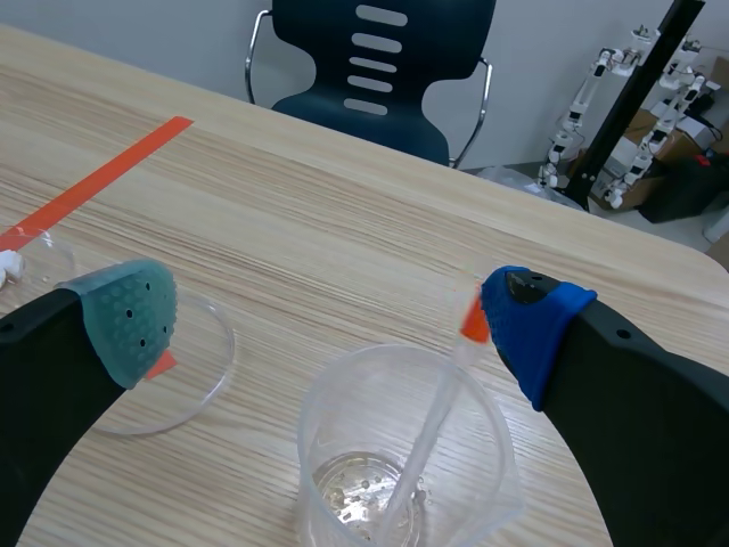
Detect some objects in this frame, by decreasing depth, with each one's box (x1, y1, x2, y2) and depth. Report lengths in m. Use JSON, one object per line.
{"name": "cardboard box", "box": [590, 162, 669, 211], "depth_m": 1.682}
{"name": "cardboard box", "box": [650, 101, 716, 150], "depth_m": 1.677}
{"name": "black bin", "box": [639, 154, 729, 223], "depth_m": 1.637}
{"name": "cardboard box", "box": [624, 109, 711, 165], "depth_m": 1.612}
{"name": "dark blue chair", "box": [245, 0, 495, 168], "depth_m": 0.997}
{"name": "orange tape strip", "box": [0, 116, 193, 379], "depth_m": 0.314}
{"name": "clear petri dish", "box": [0, 231, 76, 317], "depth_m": 0.290}
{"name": "clear petri dish", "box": [93, 287, 235, 435], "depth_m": 0.259}

